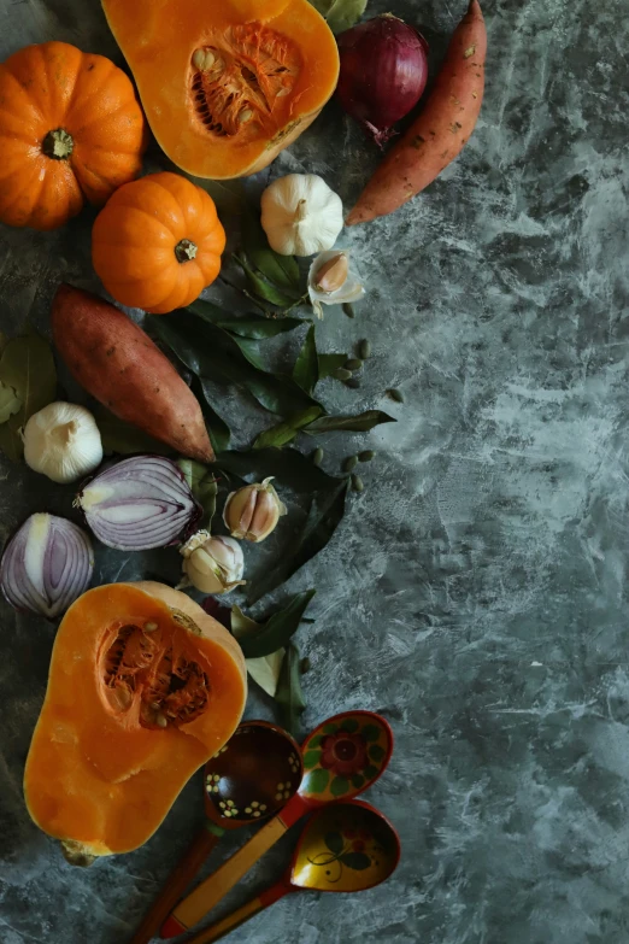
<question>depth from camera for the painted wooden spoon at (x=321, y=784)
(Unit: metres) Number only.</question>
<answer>0.814</answer>
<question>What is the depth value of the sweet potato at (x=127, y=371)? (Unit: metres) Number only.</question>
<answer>0.750</answer>
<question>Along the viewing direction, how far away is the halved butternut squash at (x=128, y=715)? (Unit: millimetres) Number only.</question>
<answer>730</answer>
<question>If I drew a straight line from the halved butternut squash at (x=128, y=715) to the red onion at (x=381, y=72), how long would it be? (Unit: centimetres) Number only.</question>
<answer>44.8</answer>
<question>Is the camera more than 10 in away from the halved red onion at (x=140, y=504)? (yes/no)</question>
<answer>Yes</answer>
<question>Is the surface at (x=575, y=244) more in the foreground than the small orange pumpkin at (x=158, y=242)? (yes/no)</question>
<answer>No</answer>
